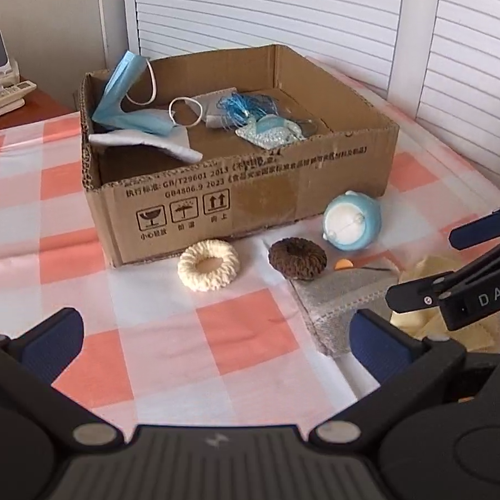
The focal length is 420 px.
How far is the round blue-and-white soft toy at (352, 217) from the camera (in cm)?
31.3
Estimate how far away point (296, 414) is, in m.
0.216
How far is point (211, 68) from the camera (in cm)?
48.1
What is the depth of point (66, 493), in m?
0.043
